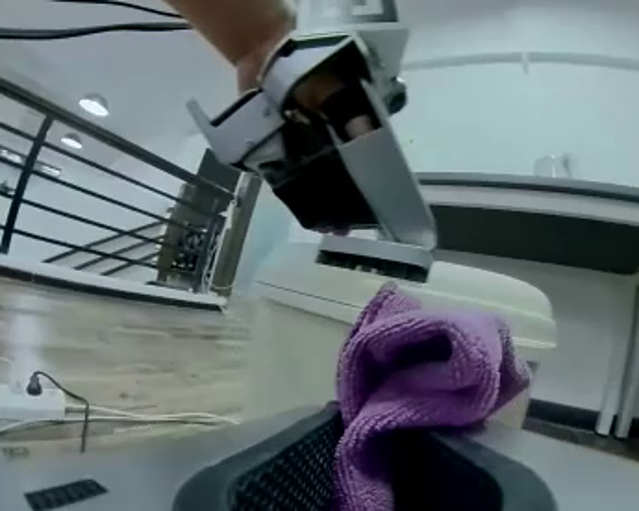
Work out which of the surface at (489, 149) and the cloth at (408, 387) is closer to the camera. cloth at (408, 387)
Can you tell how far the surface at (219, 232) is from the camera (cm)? 259.9
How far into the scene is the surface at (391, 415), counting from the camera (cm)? 8.2
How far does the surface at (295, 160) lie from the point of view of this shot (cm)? 18.6
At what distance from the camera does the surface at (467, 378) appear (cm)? 7.6
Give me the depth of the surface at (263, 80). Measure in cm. 15.1
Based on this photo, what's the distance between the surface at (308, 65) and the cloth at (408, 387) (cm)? 16.2
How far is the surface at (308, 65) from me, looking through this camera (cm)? 13.8
